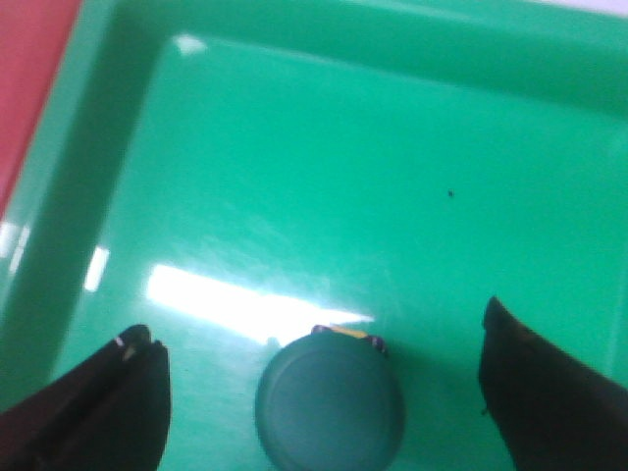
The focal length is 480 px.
**Which one's nearer, pixel (40,48) or pixel (351,356)? Use a full sentence.**
Checking pixel (40,48) against pixel (351,356), the one with less depth is pixel (351,356).

**If you stretched a string from pixel (40,48) straight to pixel (392,233), how long would it be? Use a full sentence.**
From pixel (40,48) to pixel (392,233) it is 16.7 centimetres.

**Let me know the depth of pixel (392,233). Use a full sentence.**
Looking through the camera, pixel (392,233) is about 20.3 centimetres away.

**What's the depth to pixel (89,302)? Use a full sentence.**
The camera sees pixel (89,302) at a depth of 20.6 centimetres.

**What distance is there between pixel (527,202) and pixel (89,302)? Use a full sentence.**
Taking depth into account, pixel (527,202) and pixel (89,302) are 18.8 centimetres apart.

